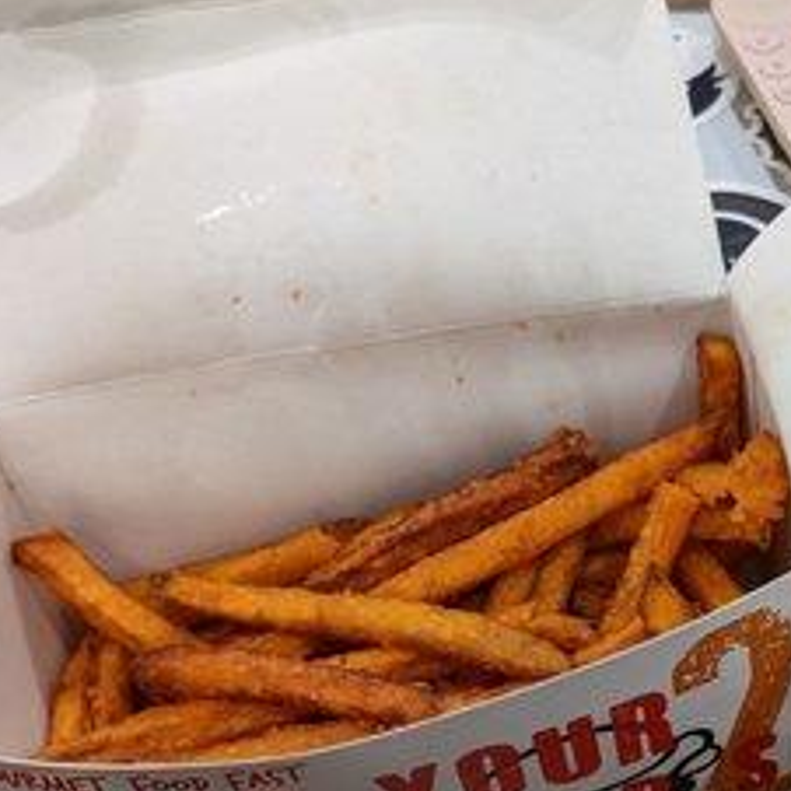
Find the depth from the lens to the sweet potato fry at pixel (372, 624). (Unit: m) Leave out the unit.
0.498
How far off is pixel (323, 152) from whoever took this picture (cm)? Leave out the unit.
52.6
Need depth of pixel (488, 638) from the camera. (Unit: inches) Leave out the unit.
19.3
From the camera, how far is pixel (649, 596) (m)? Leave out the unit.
0.507
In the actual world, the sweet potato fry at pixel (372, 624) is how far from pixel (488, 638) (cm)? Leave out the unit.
2.6
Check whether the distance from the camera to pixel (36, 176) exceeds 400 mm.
Yes
